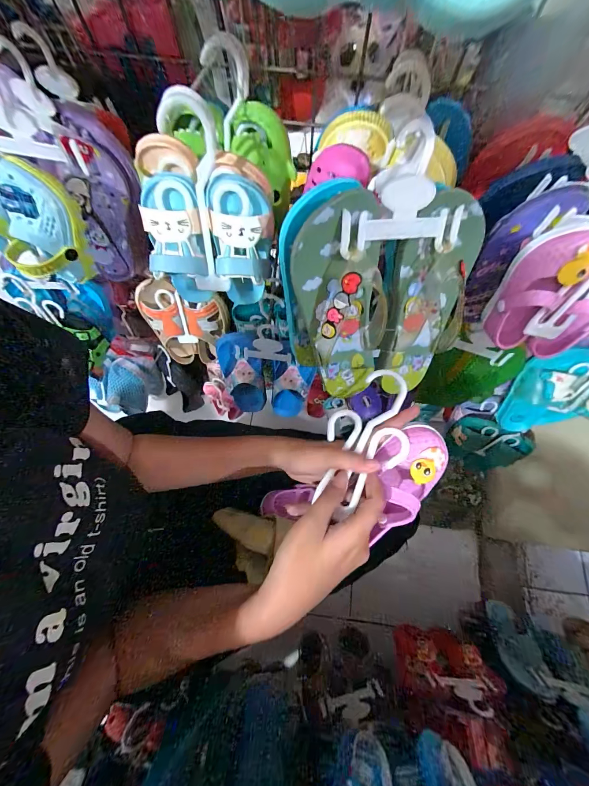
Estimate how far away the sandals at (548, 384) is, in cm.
56.5
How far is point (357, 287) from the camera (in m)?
0.28
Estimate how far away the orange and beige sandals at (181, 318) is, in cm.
60.7
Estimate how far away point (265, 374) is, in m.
0.54
